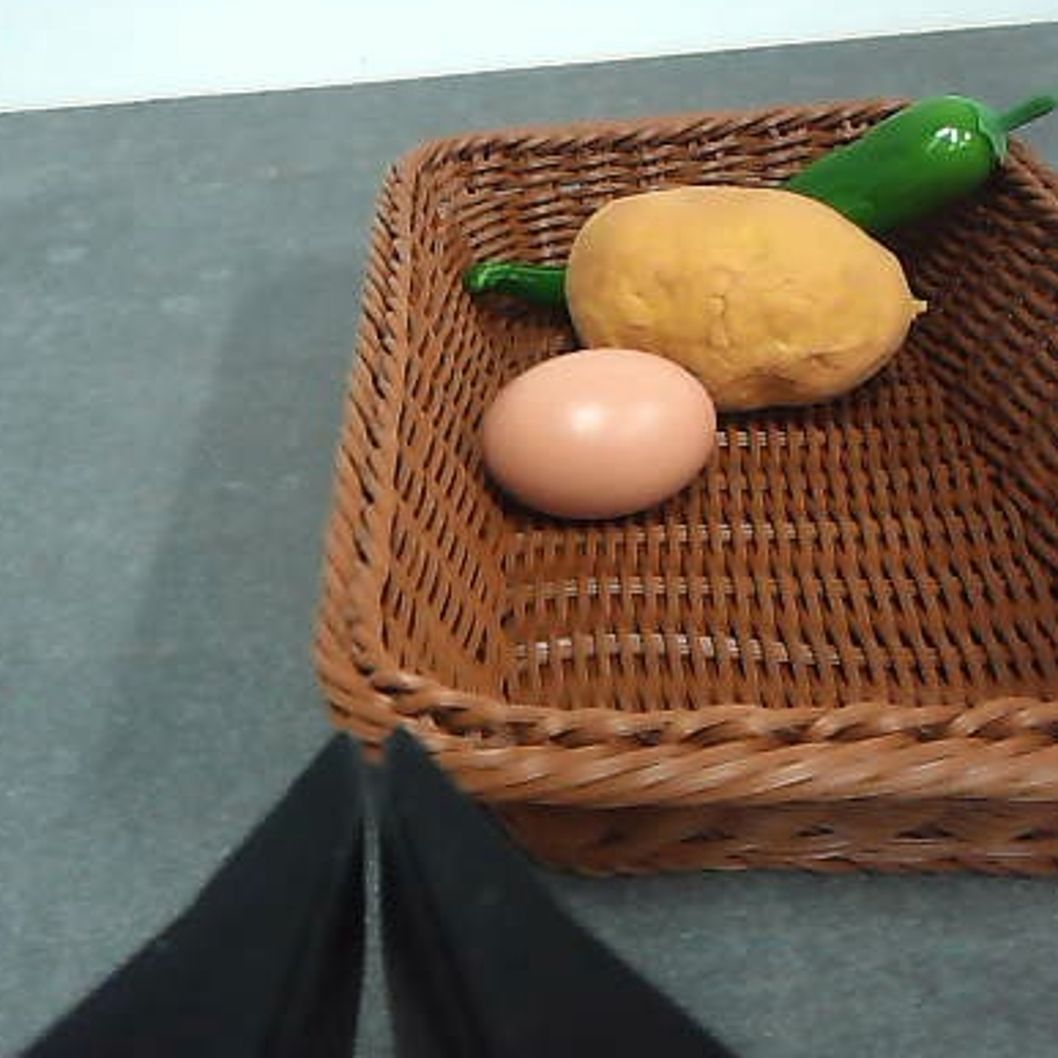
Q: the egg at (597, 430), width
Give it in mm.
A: Roughly 59 mm.
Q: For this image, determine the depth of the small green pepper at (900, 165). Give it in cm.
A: Somewhere near 36.9 cm.
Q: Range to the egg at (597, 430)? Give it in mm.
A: Roughly 303 mm.
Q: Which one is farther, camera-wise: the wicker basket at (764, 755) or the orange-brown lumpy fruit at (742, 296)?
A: The orange-brown lumpy fruit.
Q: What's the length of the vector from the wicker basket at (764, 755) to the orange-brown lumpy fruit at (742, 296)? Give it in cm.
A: approx 16.5 cm
